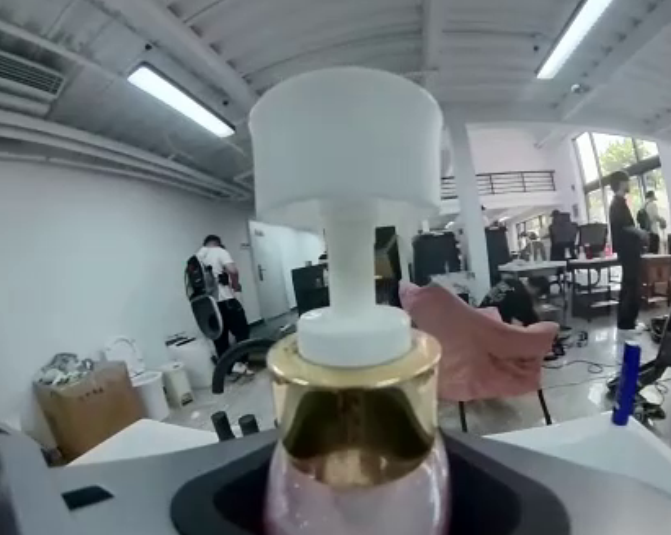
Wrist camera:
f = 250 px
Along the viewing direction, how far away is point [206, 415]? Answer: Estimated at 186 cm.
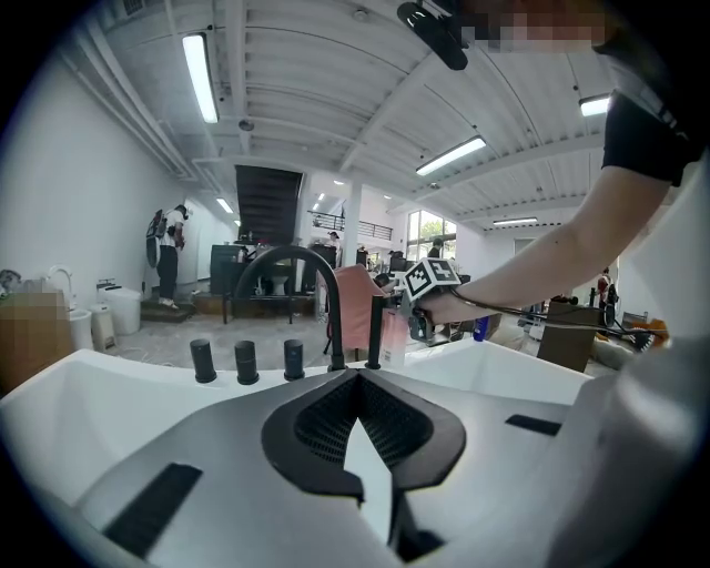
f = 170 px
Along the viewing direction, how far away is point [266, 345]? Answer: Estimated at 159 cm.
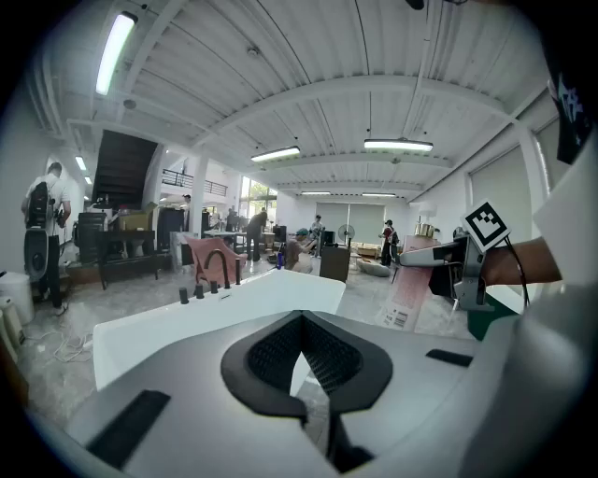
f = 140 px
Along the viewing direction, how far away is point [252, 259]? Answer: Estimated at 415 cm.
